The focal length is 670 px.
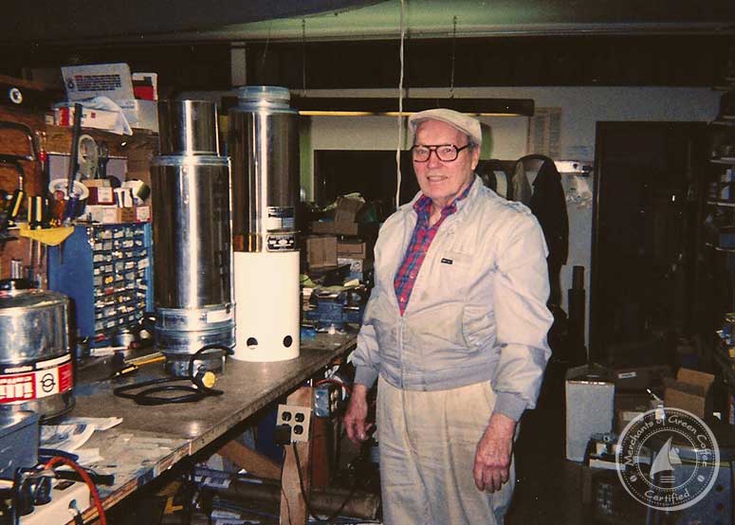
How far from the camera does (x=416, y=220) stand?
236 centimetres

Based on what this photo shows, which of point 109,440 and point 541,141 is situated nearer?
point 109,440

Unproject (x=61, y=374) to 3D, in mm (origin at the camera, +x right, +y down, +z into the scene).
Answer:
(-815, 299, 1779)

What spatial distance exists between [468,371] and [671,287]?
5040 mm

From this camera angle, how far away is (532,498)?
3.82 m

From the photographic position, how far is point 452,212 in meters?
2.22

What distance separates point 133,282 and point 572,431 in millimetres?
3033

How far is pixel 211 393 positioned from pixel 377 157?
498 centimetres

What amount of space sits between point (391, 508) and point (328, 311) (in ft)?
3.20

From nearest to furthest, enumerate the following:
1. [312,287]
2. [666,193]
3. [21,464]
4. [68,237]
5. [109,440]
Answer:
[21,464], [109,440], [68,237], [312,287], [666,193]

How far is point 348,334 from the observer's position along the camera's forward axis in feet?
9.49

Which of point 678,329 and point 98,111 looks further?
point 678,329

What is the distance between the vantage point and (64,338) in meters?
1.82

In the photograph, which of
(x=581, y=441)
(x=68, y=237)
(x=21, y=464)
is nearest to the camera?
(x=21, y=464)

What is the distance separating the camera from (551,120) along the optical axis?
6.34m

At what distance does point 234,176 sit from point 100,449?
45.2 inches

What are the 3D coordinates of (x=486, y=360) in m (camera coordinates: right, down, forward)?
(0.38, 0.31, 2.12)

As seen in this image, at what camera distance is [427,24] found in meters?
5.25

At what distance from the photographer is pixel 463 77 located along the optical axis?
6391 mm

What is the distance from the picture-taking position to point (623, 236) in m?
6.45

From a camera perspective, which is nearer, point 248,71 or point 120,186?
point 120,186

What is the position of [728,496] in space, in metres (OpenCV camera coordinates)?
(1.61, 1.04, 2.98)

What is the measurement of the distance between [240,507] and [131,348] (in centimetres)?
108
